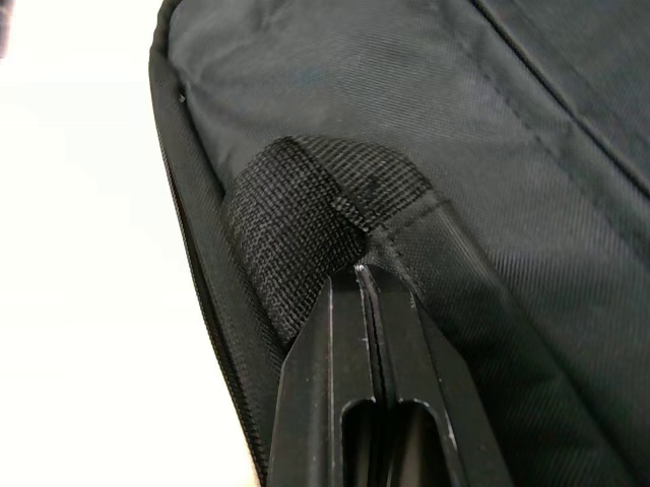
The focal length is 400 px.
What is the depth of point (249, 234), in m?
0.10
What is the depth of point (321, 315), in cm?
7.3
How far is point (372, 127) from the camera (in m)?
0.11
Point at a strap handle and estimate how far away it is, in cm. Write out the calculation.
Pixel: (304, 222)
Edge pixels: (249, 276), (367, 145)
Size in pixels = √((367 − 249)² + (276 − 145)²) = 176 px
Physical size ≈ 4.6 cm
Depth = focal length × physical size / size in pixels = 400 × 4.6 / 176 = 10.5 cm
